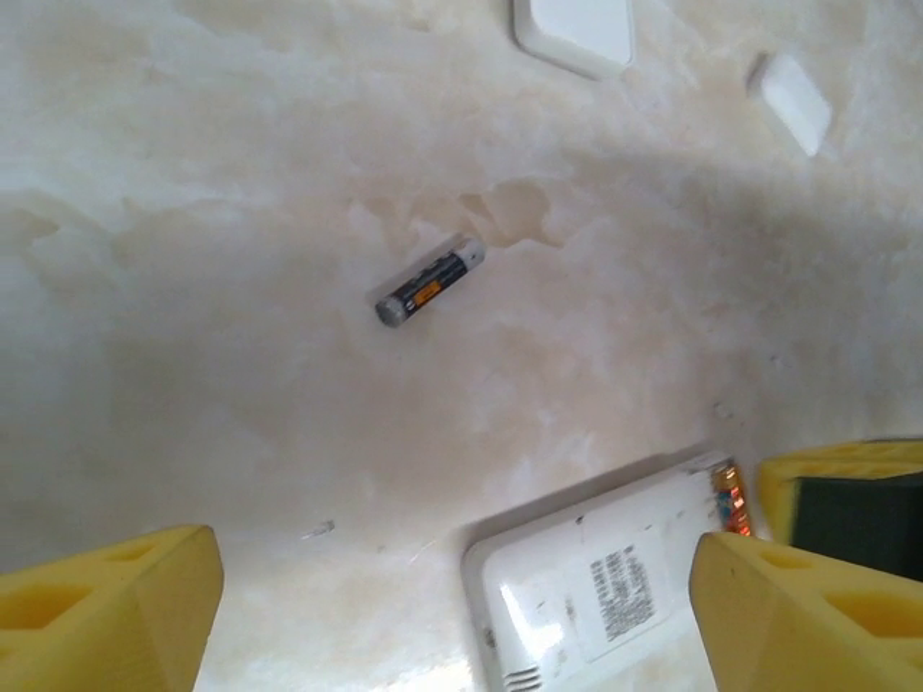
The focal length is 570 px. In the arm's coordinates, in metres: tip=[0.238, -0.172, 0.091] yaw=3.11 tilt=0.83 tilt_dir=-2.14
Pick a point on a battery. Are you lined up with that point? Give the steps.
Battery: pixel (401, 303)
Where the gripper would land if lowered vertically: (318, 525)
Offset right in the image ≈ 0.019 m
Offset up in the image ≈ 0.067 m
Image right, in the arm's axes = (cos(yaw), sin(yaw)) = (cos(3.11), sin(3.11)) = (-1.000, 0.032)
Image up, in the arm's axes = (-sin(yaw), cos(yaw)) = (-0.032, -1.000)
Move = offset right · image right + offset up · image up = 0.019 · (-1.000, 0.032) + 0.067 · (-0.032, -1.000) = (-0.021, -0.066) m
Target = tip + move = (0.238, -0.172) + (-0.021, -0.066) = (0.217, -0.238) m
Length of the move = √((-0.021)² + (-0.066)²) = 0.069 m
Lined up (within 0.02 m)? 0.069 ≥ 0.02, so no
